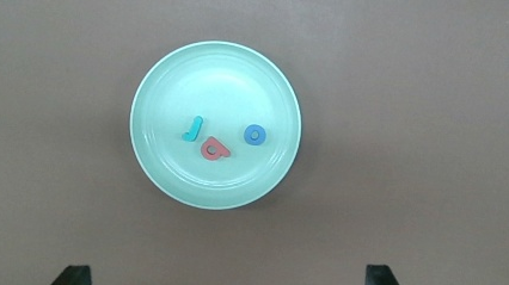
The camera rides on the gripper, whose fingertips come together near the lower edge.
the green plate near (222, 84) fingertip range	40.3 cm
